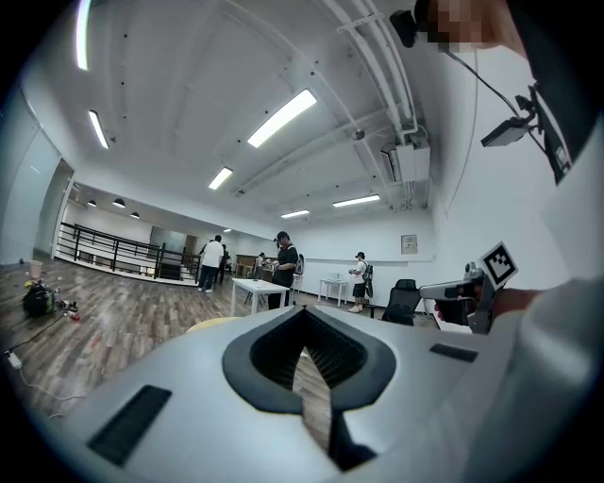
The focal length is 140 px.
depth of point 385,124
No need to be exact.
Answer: I'd estimate 184 cm.
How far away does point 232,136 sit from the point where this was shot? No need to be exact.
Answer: Point 232,136 sits about 255 cm away.
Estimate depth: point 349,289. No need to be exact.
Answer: Maybe 454 cm.
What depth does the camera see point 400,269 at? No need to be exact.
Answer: 371 cm, roughly.
